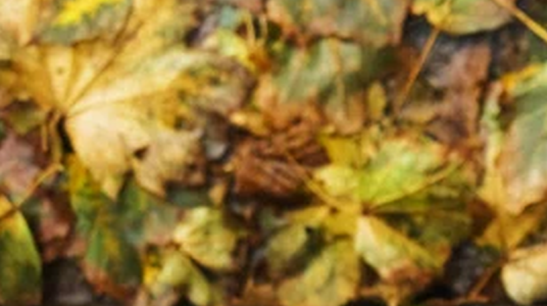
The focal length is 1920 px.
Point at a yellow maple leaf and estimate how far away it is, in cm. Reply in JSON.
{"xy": [131, 90], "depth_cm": 86.2}
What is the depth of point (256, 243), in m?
0.88
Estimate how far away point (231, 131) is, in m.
0.87
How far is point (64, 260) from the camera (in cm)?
89.3
